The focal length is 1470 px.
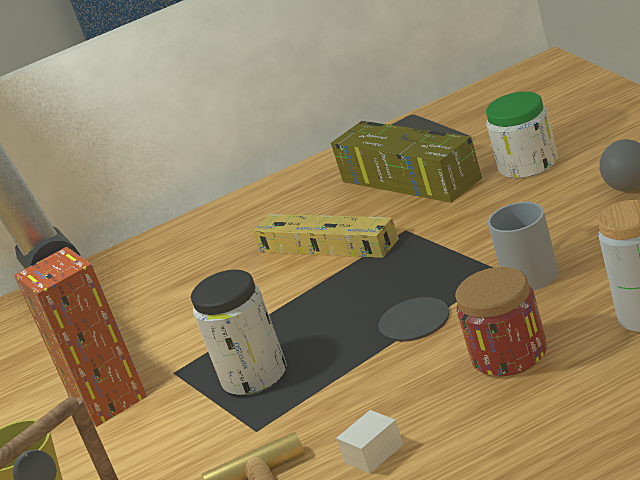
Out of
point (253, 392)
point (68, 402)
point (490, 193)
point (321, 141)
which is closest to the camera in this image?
point (68, 402)

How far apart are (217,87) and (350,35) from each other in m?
0.225

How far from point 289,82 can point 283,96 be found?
0.077 feet

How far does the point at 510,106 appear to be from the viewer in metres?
1.969

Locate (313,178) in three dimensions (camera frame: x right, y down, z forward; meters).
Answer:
(-0.010, -0.091, 2.178)

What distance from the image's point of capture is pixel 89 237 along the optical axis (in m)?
2.214

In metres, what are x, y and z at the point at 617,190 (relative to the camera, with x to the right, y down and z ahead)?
(0.383, -0.064, 1.889)

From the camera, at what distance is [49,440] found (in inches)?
63.16

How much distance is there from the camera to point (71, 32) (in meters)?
4.653

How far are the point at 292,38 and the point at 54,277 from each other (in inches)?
27.20

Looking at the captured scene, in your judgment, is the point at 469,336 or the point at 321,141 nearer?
the point at 469,336

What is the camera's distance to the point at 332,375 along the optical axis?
5.602 ft

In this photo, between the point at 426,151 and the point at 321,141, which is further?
the point at 321,141

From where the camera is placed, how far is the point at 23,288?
5.637 feet

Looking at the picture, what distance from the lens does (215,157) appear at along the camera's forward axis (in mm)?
2246

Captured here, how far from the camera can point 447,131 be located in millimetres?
2166

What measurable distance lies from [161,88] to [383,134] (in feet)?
1.137
